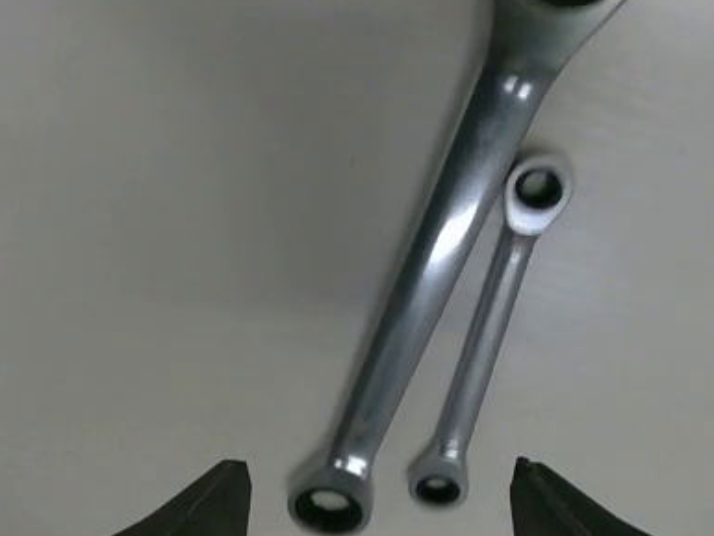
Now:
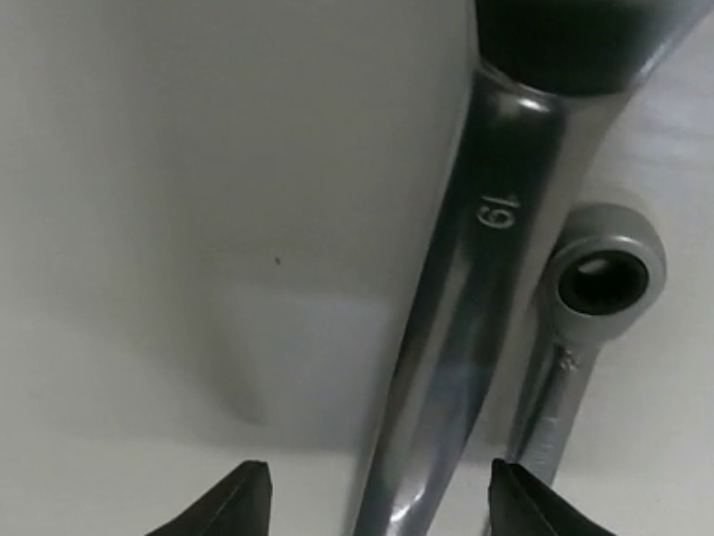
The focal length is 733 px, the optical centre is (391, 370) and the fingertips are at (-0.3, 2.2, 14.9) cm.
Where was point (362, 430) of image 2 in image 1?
[367, 305]
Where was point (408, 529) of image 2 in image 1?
[385, 409]
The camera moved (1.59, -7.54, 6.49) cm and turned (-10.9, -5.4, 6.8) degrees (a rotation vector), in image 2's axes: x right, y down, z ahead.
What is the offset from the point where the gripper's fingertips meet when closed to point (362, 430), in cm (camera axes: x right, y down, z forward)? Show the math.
In image 1: (367, 305)
Lens distortion: small
Corrected for the turn = (367, 305) rotated by (10.9, 5.4, -6.8) degrees = (420, 160)
Shift in y = 160 − 430 = -270 px
Pixels from centre = 160 − 370 = -210 px
Depth = (focal length × move down − pixels from centre × move ahead) ÷ shift = (733 × (-7.54) − (-210) × 6.49) ÷ (-270) = (-5526.82 − (-1362.9)) ÷ (-270) = -4163.92 ÷ (-270) = 15.4 cm
Right of the camera = (x − centre x) × depth ÷ focal length = (362 − 391) × 15.4 ÷ 733 = -0.6 cm
Down from the camera = (y − centre y) × depth ÷ focal length = (430 − 370) × 15.4 ÷ 733 = 1.3 cm
Offset = (right, down, depth) − fingertips = (-0.6, 1.3, 15.4) − (-0.3, 2.2, 14.9) = (-0.3, -0.9, 0.5) cm
Between the fingers? maybe
